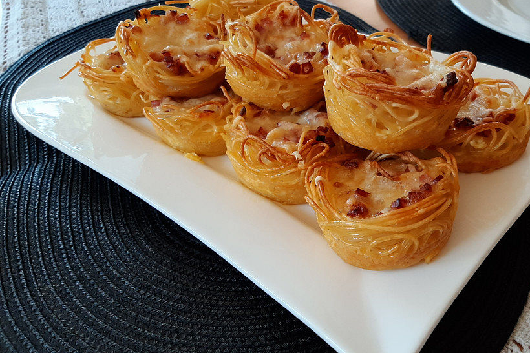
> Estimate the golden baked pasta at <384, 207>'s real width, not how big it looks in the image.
Approximately 7.2 centimeters.
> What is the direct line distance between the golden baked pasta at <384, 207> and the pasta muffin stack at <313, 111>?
Approximately 8.8 centimeters.
